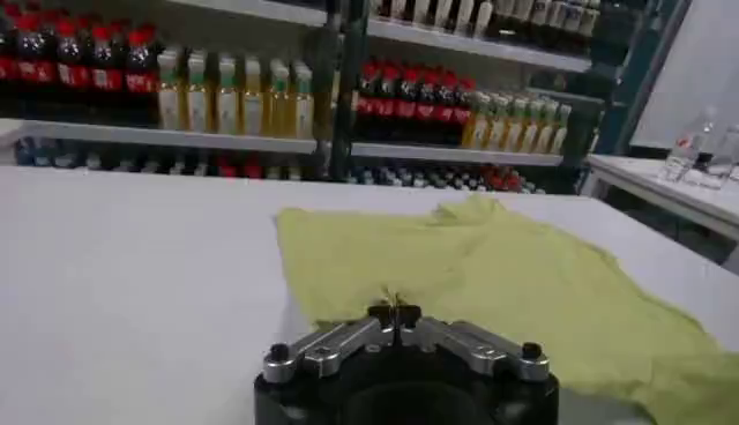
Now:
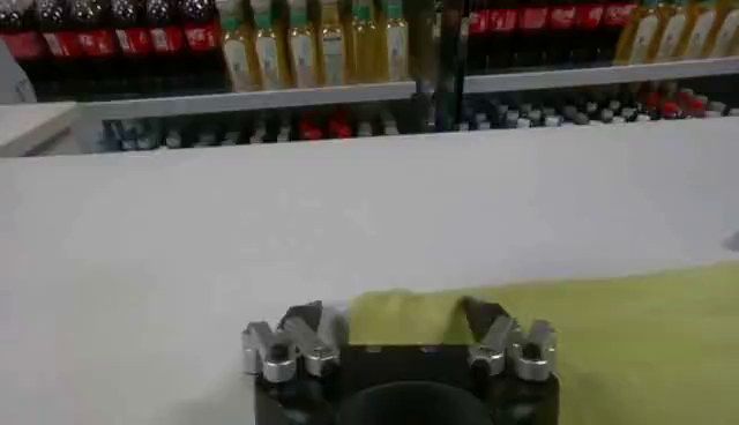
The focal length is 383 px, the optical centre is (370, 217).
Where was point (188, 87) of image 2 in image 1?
[120, 120]
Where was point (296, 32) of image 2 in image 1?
[223, 91]
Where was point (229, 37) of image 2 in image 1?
[165, 86]
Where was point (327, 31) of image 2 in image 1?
[249, 94]
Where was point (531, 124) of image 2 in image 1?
[404, 183]
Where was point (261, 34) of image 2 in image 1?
[193, 88]
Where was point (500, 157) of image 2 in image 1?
[354, 201]
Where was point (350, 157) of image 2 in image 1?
[259, 192]
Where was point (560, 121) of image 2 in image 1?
[425, 184]
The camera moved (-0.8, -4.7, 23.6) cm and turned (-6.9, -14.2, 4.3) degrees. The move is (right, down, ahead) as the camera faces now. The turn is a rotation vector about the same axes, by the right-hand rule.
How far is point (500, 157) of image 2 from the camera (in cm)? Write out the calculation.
Same point in image 1: (354, 201)
Lens distortion: small
With the camera's turn undone = (354, 201) rotated by (6.9, 14.2, -4.3) degrees = (447, 151)
Parallax in x = 447 - 500 = -53 px
Pixels from centre = 447 - 370 = 77 px
Depth = (focal length × move right - pixels from centre × move ahead) / parallax = (383 × (-0.8) - 77 × 23.6) / (-53) = (-306.4 - 1817.2) / (-53) = -2123.6 / (-53) = 40.1 cm
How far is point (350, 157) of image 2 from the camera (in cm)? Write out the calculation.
Same point in image 1: (259, 192)
Lens distortion: small
With the camera's turn undone = (259, 192) rotated by (6.9, 14.2, -4.3) degrees = (353, 152)
Parallax in y = 152 - 157 = -5 px, too small to triangulate
Depth ≈ 40.5 cm
